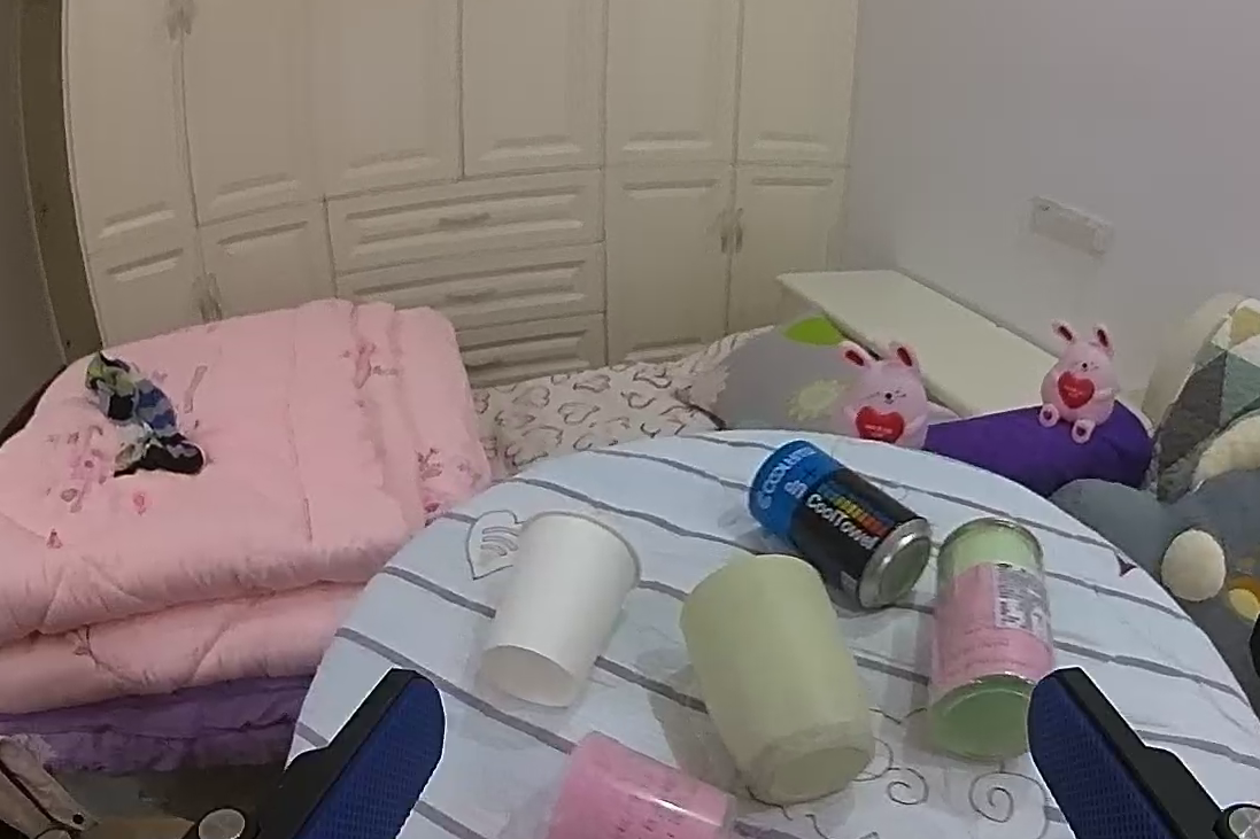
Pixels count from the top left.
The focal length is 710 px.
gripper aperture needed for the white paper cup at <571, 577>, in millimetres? 60
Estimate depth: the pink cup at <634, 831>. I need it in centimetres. 24
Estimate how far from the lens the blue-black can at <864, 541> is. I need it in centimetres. 40
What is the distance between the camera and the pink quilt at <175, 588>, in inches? 25
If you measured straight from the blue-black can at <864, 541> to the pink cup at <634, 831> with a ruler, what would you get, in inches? 9
